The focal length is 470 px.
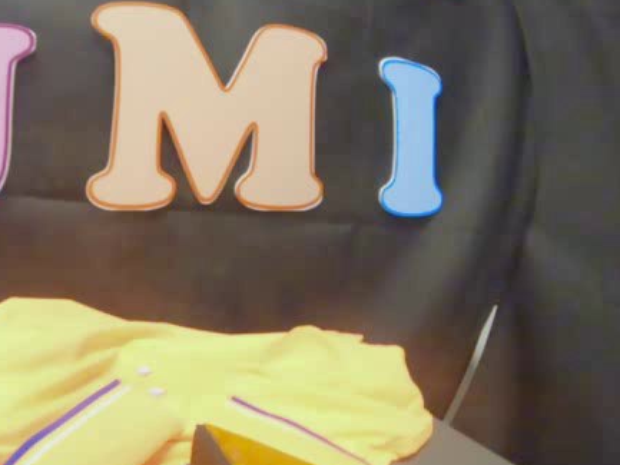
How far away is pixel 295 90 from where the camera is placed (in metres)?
0.637

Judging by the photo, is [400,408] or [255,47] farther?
[255,47]

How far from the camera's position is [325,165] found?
2.222 ft

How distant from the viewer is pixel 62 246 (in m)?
0.526

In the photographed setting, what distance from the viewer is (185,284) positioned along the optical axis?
23.89 inches

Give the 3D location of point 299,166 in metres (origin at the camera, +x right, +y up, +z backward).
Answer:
(-0.011, 0.103, -0.655)

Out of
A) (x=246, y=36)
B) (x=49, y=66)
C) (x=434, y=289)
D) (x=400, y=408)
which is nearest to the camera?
(x=400, y=408)

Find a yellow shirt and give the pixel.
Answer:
(146, 395)

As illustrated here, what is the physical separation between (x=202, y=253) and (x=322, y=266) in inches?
7.38

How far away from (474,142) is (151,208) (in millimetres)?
605

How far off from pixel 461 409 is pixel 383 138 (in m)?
0.652

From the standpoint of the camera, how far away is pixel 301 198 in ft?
2.179

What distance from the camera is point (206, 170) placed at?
59.3cm

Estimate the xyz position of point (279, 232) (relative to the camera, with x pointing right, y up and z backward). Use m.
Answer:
(-0.042, 0.000, -0.659)

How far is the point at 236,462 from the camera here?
0.387ft

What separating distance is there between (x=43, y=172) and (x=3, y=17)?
247mm

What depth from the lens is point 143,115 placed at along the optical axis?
1.785ft

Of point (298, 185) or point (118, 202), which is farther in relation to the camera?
point (298, 185)
